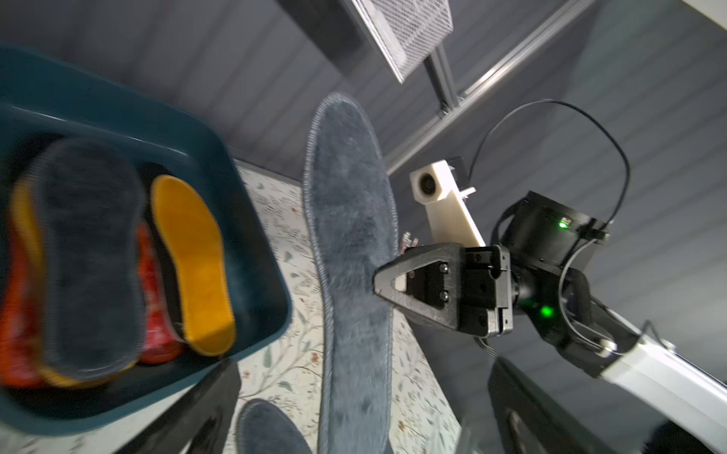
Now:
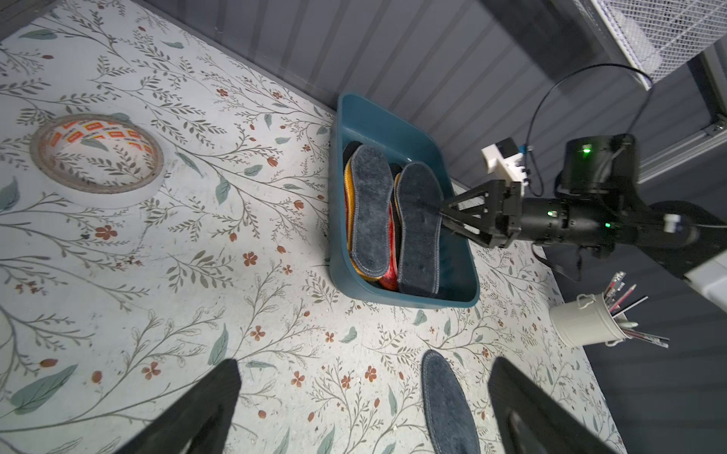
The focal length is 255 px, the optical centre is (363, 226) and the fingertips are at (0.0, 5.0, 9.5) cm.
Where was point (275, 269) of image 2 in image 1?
out of view
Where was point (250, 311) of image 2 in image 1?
out of view
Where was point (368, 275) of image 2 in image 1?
[94, 379]
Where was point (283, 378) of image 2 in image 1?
out of view
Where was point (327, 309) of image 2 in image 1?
out of view
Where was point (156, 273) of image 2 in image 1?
out of view
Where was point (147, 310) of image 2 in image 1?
out of view
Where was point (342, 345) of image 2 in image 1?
out of view
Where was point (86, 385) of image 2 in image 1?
out of view
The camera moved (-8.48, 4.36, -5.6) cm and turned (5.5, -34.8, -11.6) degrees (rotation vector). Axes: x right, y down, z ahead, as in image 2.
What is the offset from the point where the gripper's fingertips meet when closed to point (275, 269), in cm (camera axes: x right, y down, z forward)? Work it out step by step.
Same point in image 1: out of view, so can't triangulate
Depth by eye ≈ 30.7 cm
Right of the camera ≈ -10.6 cm
Down from the camera ≈ 4.8 cm
From the fingertips = (right, down, depth) − fingertips = (-10.6, 4.8, 30.7) − (0.0, 5.0, 9.5) = (-10.6, -0.2, 21.2) cm
Between the fingers? no
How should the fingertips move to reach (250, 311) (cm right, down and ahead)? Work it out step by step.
Same point in image 1: out of view, so can't triangulate
Depth by eye ≈ 27.2 cm
Right of the camera ≈ -12.0 cm
Down from the camera ≈ 8.5 cm
From the fingertips = (right, down, depth) − fingertips = (-12.0, 8.5, 27.2) − (0.0, 5.0, 9.5) = (-12.0, 3.5, 17.7) cm
Between the fingers? no
